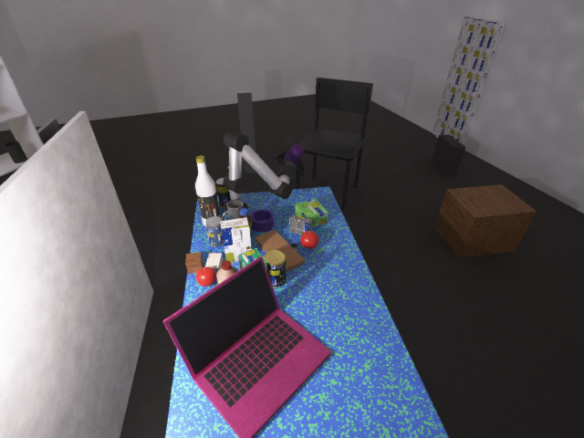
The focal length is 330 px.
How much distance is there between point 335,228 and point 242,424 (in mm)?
802

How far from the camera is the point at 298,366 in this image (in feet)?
2.869

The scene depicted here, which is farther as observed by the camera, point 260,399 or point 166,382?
point 166,382

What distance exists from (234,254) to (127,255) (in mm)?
680

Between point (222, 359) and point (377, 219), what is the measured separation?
5.923ft

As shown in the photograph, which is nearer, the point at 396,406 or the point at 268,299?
the point at 396,406

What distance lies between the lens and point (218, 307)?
0.874 metres

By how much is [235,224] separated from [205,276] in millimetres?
198

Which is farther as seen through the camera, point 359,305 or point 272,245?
point 272,245

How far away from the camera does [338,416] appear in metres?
0.787

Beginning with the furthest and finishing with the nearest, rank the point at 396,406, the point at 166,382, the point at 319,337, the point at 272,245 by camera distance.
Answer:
the point at 166,382, the point at 272,245, the point at 319,337, the point at 396,406

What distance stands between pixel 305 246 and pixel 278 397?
0.551 metres

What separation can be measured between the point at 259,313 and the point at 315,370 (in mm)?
222

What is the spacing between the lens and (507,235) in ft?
6.767

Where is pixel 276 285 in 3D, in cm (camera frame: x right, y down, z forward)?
(-5.0, 22.1, 109.7)

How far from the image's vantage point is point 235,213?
51.06 inches

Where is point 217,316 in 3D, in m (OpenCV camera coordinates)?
(-0.198, 0.259, 0.874)

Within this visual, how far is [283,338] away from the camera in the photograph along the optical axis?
939 mm

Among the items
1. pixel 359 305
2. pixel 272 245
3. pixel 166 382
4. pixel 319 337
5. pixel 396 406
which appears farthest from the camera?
pixel 166 382

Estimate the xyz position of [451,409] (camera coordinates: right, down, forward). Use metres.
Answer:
(0.673, 0.804, 1.385)

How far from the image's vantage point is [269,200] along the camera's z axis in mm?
1532

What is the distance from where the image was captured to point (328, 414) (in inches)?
31.11

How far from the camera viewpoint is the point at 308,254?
4.069 ft
